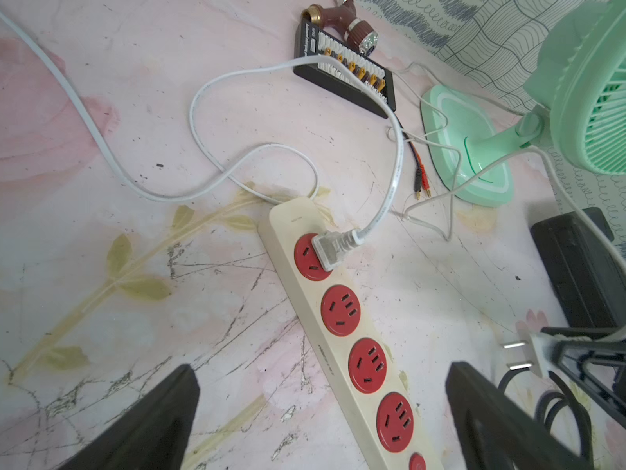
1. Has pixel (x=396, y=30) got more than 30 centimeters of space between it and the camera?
yes
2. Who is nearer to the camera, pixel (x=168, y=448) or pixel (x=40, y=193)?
pixel (x=168, y=448)
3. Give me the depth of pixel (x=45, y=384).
about 15.0 centimeters
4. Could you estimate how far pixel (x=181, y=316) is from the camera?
about 18.7 centimeters
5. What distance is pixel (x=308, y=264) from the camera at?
about 20.8 centimeters
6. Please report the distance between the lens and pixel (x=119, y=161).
about 19.6 centimeters
